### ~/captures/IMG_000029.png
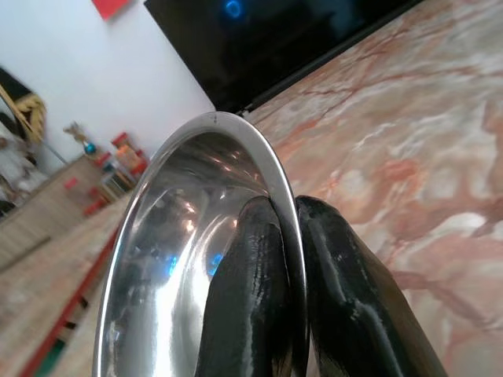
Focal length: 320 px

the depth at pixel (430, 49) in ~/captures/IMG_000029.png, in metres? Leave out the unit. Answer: 0.536
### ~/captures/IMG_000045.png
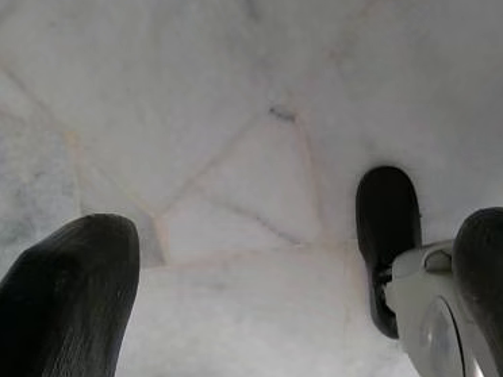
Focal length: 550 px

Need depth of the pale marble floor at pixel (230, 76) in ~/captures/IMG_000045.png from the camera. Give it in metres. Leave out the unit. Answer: 0.665
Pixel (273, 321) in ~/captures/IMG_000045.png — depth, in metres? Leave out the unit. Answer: 0.670
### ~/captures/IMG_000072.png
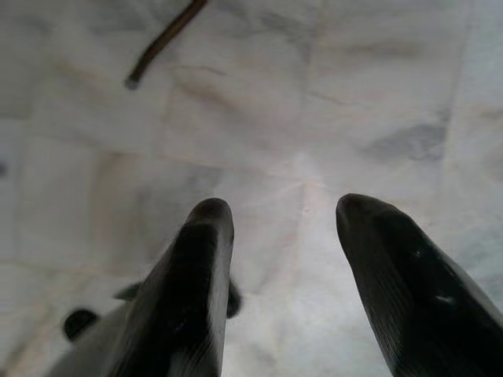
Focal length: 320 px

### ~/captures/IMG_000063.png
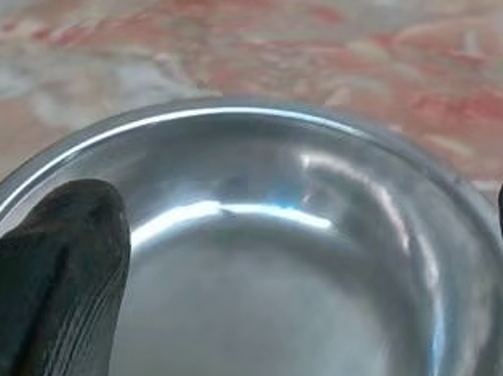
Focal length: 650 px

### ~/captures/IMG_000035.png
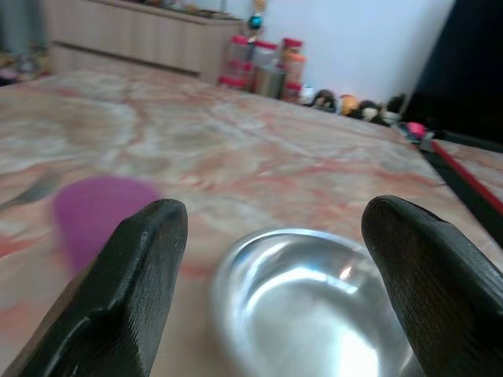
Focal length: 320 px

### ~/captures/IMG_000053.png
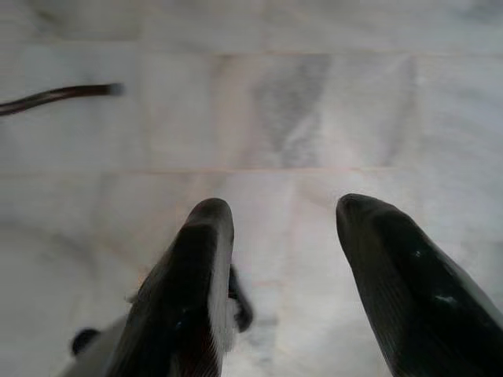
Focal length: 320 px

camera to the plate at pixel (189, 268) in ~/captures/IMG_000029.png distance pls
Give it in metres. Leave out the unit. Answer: 0.189
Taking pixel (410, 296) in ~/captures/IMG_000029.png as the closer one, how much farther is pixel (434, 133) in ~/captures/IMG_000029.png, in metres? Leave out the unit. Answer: 0.123
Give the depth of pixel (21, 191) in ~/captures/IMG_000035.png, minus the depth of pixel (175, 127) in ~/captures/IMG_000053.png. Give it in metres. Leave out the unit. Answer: -0.406
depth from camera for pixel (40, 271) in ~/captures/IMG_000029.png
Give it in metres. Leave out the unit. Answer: 0.928
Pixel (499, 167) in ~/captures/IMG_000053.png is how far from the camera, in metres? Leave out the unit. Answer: 0.689
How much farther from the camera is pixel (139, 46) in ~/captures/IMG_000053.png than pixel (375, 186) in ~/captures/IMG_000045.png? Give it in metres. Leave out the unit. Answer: 0.162
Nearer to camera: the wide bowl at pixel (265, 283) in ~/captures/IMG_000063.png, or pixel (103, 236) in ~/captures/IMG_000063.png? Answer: pixel (103, 236) in ~/captures/IMG_000063.png
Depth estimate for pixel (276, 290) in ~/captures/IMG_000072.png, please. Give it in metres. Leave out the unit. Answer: 0.665
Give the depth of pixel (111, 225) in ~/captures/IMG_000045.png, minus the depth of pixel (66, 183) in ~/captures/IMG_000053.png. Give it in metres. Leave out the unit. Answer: -0.695
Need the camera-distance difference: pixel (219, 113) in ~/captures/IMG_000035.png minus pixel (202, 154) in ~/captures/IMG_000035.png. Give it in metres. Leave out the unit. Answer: 0.213
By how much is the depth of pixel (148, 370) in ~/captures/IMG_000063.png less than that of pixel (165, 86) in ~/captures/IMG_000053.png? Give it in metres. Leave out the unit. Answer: 0.565
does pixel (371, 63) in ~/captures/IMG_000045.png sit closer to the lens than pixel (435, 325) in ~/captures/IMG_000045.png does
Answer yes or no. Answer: no
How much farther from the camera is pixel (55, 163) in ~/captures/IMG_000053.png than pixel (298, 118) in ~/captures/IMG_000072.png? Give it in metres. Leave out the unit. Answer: 0.106
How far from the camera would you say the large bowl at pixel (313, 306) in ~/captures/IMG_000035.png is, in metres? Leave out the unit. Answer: 0.276
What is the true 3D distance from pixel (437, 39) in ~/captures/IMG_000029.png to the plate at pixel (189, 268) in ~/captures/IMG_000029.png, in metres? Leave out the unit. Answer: 0.598
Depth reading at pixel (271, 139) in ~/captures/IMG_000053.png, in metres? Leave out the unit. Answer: 0.677
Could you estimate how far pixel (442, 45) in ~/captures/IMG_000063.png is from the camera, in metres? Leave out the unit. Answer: 0.378
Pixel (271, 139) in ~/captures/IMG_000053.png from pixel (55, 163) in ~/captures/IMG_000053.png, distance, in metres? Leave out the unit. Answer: 0.552
